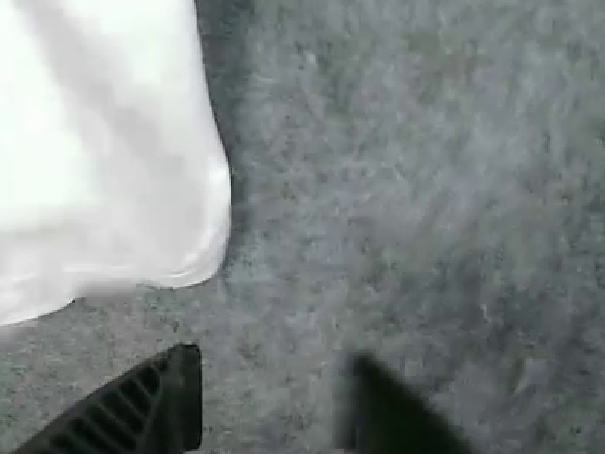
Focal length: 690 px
Compare the depth of the spot at pixel (555, 184) and the spot at pixel (173, 63); which is closer to the camera? The spot at pixel (173, 63).
The spot at pixel (46, 14) or the spot at pixel (289, 268): which one is farther away from the camera? The spot at pixel (289, 268).
Does the camera see the spot at pixel (284, 175) from a shorter distance than the spot at pixel (376, 434)? No.
the camera and the spot at pixel (74, 453) less than 7 centimetres apart? No.
Checking: how far is the spot at pixel (289, 268) from the spot at pixel (173, 63), in cm? Round it. Spell it out. Eight centimetres.
